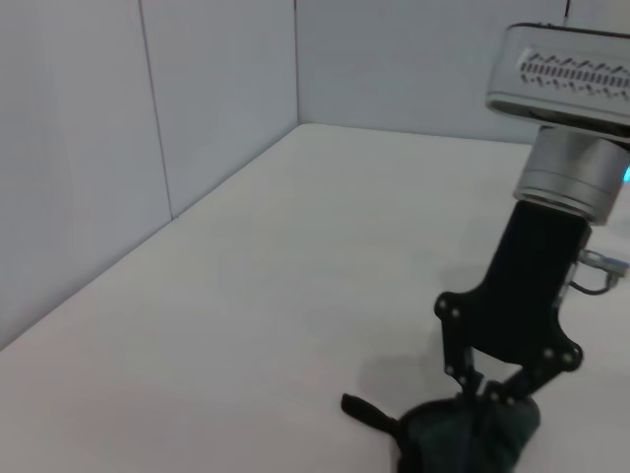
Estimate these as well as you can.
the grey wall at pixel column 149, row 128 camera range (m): 0.659
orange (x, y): not in frame
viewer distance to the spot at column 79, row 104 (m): 0.558
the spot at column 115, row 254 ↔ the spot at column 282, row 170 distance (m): 0.297
